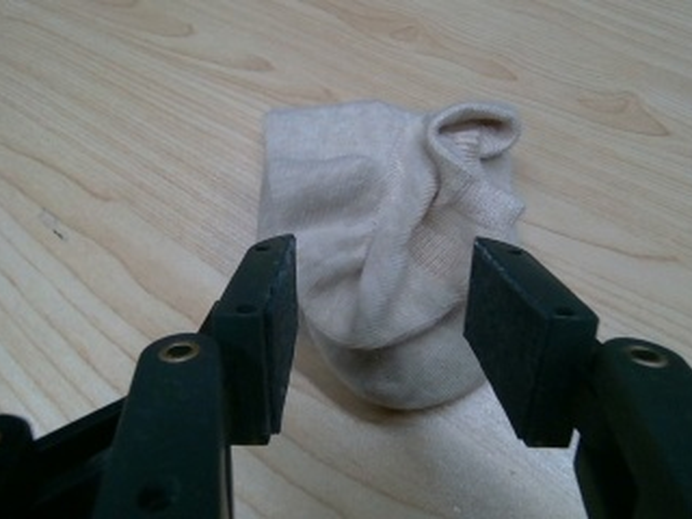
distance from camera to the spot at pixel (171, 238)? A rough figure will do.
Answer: The spot at pixel (171, 238) sits about 17 centimetres away.
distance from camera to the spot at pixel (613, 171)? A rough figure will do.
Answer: The spot at pixel (613, 171) sits about 18 centimetres away.
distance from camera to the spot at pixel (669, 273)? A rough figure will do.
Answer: The spot at pixel (669, 273) sits about 16 centimetres away.
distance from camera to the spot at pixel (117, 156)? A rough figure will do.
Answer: The spot at pixel (117, 156) sits about 19 centimetres away.
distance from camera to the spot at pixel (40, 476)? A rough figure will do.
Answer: The spot at pixel (40, 476) sits about 6 centimetres away.
